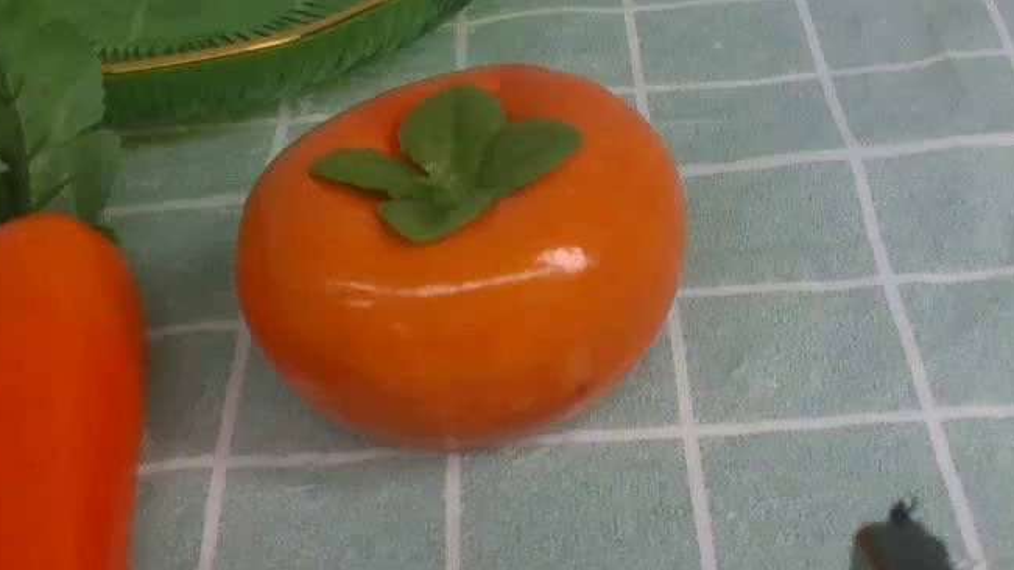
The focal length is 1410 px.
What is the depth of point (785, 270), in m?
0.312
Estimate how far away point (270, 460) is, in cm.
28.6
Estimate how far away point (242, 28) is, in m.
0.407
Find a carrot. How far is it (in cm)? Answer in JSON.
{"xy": [42, 355], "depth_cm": 26.5}
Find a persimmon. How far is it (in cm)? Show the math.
Position in the image: (457, 265)
Opposite edges: (250, 331), (681, 187)
Apparent size = √((681 - 250)² + (331 - 187)²) = 454 px
Actual size ≈ 8.7 cm
Distance = focal length × actual size / apparent size = 1410 × 8.7 / 454 = 27.0 cm
